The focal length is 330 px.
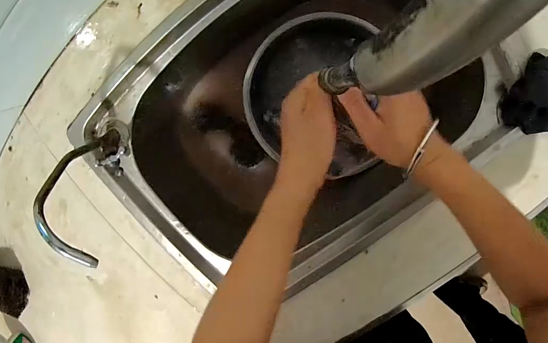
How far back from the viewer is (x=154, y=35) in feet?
1.104

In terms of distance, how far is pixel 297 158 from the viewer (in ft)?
0.966

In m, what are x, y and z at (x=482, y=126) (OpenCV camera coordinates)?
(0.268, -0.070, 0.366)

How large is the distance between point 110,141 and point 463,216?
0.409m

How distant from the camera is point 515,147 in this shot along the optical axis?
357mm

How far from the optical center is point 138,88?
1.224 feet

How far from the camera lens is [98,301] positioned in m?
0.445

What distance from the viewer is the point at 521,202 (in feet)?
1.287

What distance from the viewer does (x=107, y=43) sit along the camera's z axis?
34.6 centimetres

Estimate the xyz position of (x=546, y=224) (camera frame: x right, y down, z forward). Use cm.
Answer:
(57.4, 8.9, 51.1)

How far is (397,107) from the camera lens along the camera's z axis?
266 millimetres

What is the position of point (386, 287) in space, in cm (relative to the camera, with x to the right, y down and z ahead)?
(16.0, 16.4, 42.7)

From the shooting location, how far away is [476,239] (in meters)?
0.262
